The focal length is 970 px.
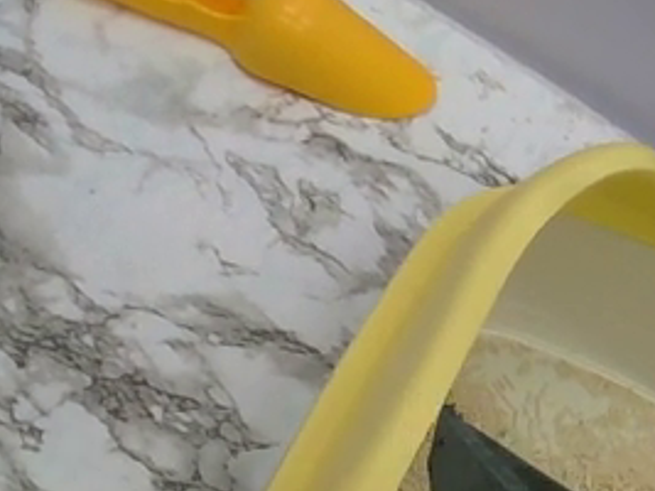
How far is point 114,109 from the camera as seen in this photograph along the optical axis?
0.524 metres

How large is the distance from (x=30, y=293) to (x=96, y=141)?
0.097 meters

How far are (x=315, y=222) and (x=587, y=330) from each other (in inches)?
5.77

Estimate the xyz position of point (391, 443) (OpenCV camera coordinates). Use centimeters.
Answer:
(2.0, 6.3, 30.8)

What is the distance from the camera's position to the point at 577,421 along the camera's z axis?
1.567 feet

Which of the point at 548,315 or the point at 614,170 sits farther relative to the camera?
the point at 548,315

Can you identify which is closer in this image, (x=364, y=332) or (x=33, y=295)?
(x=364, y=332)

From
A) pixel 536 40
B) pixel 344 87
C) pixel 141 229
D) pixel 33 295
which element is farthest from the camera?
pixel 536 40

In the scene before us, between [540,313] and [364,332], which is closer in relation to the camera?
[364,332]

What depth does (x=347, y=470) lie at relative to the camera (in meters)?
0.318

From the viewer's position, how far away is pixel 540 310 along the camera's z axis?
1.589 ft

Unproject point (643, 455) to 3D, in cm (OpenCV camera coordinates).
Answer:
(15.2, 10.2, 47.6)

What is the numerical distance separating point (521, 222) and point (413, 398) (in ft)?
0.269

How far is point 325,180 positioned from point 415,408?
0.235m

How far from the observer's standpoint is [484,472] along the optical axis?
0.397 feet

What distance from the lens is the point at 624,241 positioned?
0.432m

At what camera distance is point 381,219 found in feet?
1.713

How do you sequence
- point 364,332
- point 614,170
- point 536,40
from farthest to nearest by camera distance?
1. point 536,40
2. point 364,332
3. point 614,170

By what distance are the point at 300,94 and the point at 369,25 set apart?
5.3cm

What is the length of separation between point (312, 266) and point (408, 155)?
94 millimetres

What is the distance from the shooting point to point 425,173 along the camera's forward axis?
1.787 ft

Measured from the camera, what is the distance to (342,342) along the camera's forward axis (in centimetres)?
48.1

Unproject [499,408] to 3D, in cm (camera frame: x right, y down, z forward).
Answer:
(8.2, 7.9, 47.1)
